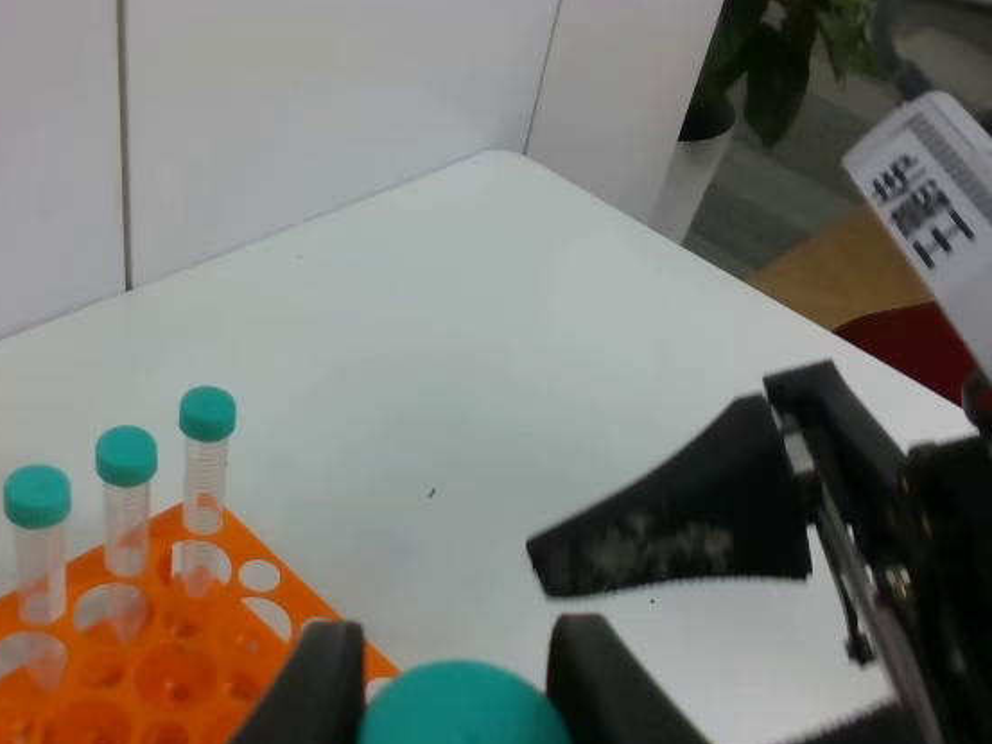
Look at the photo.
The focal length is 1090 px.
What's the forward offset of the test tube at x=36, y=492 from the fingertips along the tool axis?
a. 20 cm b. 29 cm
-> a.
How far laterally do the gripper fingers have to travel to be aligned with the test tube at x=36, y=492?
a. right: 12 cm b. left: 12 cm
-> b.
